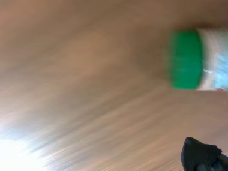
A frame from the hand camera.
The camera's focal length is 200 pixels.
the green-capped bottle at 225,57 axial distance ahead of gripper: 101mm.
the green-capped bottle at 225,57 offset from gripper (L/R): Right 128mm.
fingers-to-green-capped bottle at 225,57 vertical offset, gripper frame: Up 10mm.
